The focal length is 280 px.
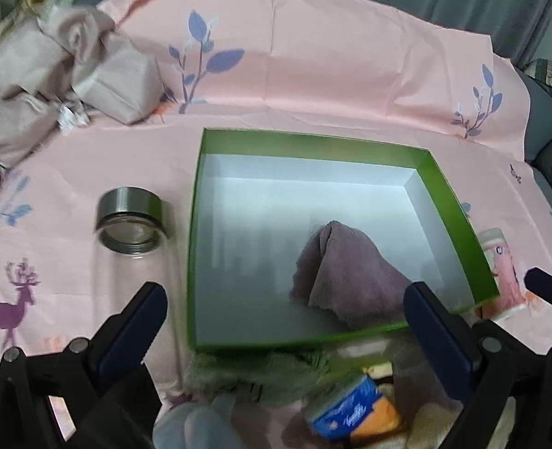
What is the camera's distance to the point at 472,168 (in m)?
0.437

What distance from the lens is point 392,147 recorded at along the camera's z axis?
0.989 ft

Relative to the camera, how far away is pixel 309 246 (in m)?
0.284

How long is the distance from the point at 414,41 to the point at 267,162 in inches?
15.60

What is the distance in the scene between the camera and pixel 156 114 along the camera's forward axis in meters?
0.357

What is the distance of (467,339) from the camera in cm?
6.6

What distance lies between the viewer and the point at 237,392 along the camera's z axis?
178mm

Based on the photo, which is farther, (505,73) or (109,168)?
(505,73)

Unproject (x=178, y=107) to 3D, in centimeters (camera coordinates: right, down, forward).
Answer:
(-14.9, -17.2, 38.2)

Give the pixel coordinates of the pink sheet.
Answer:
[333,63]

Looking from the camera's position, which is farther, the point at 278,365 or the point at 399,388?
the point at 399,388

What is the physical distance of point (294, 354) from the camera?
178mm

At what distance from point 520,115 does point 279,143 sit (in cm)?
69.1

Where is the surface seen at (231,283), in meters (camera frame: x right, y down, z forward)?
(-0.040, 0.053, 0.248)

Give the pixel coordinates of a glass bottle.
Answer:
(135, 235)

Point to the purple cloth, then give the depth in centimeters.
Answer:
(347,276), 22.6 centimeters

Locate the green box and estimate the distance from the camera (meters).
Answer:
(445, 191), 0.282 meters

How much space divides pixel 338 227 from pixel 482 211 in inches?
12.08

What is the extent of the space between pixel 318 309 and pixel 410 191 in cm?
21.2

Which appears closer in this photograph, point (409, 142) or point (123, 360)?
point (123, 360)

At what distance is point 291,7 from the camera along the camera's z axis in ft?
1.151
